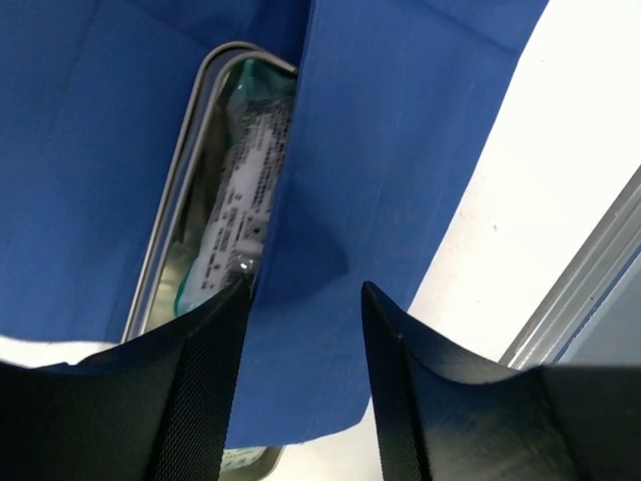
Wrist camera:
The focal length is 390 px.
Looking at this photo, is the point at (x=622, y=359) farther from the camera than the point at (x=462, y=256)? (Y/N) Y
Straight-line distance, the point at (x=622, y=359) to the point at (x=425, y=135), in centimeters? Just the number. 47.3
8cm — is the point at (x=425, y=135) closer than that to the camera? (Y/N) N
